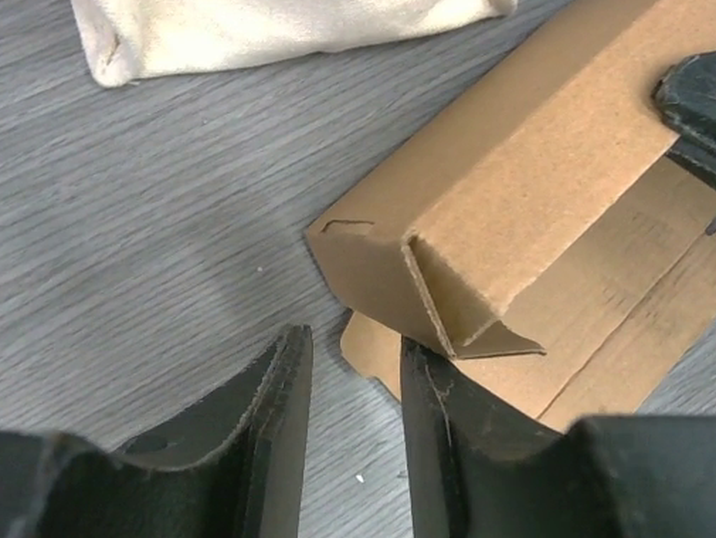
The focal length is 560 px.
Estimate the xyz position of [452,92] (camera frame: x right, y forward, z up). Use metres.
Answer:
(0.035, 0.202, 0.064)

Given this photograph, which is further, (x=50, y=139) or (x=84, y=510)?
(x=50, y=139)

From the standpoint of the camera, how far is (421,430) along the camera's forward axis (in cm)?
9.5

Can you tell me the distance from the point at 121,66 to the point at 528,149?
0.404 feet

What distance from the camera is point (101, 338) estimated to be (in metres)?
0.170

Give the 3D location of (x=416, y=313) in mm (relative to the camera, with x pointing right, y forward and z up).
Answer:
(12, 119, -9)

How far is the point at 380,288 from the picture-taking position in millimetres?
132

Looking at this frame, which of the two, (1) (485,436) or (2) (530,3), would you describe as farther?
(2) (530,3)

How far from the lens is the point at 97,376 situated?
16.9 centimetres

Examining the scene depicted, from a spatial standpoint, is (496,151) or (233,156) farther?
(233,156)

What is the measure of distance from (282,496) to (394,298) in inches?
1.98

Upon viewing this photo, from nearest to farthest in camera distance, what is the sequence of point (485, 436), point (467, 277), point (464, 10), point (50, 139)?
point (485, 436), point (467, 277), point (50, 139), point (464, 10)

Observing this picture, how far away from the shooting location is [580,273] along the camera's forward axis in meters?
0.211

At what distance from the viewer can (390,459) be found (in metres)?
0.190

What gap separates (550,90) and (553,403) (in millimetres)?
127

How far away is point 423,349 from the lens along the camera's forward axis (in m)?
0.124

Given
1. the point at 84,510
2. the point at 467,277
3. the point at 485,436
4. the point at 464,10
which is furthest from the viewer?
the point at 464,10

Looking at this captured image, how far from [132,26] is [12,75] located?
0.047 metres

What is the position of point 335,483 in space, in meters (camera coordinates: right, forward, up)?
(-0.008, 0.185, -0.071)

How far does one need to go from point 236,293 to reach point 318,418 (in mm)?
49

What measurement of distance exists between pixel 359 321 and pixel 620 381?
0.108 meters

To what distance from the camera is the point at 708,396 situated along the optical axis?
0.224m

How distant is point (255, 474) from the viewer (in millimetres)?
72
